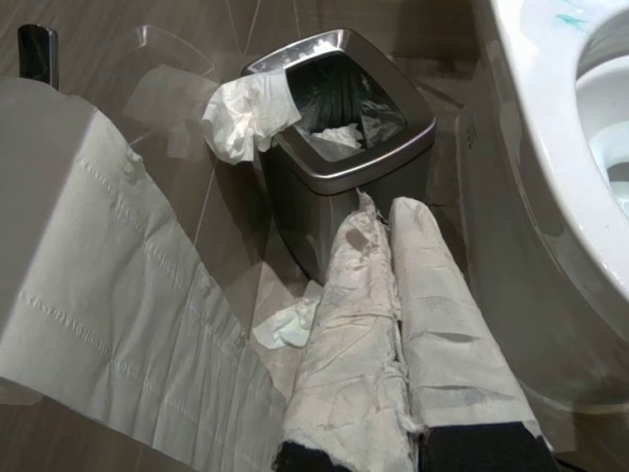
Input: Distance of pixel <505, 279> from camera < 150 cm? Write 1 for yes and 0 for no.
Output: 1
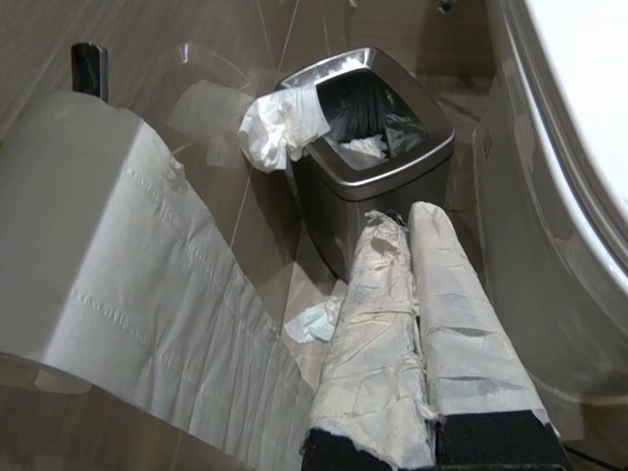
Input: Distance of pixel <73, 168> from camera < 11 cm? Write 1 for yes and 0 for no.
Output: 0
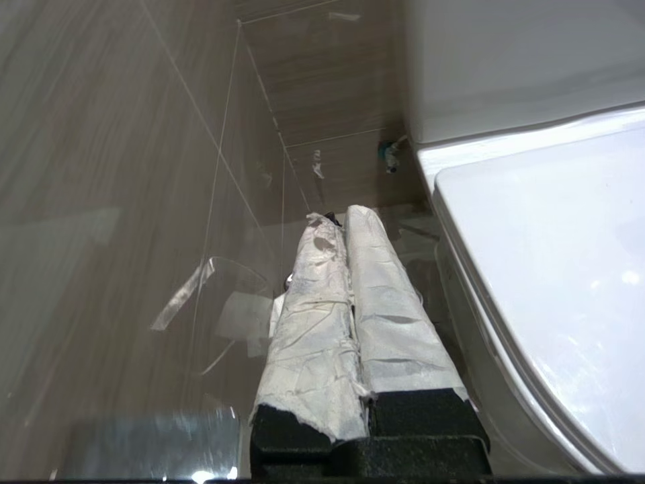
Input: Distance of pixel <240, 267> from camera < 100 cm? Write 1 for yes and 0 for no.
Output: 1
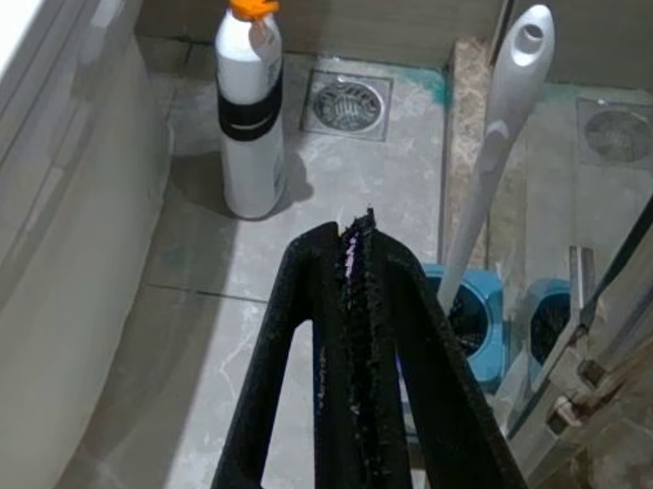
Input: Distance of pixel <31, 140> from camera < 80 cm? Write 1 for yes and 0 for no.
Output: 1
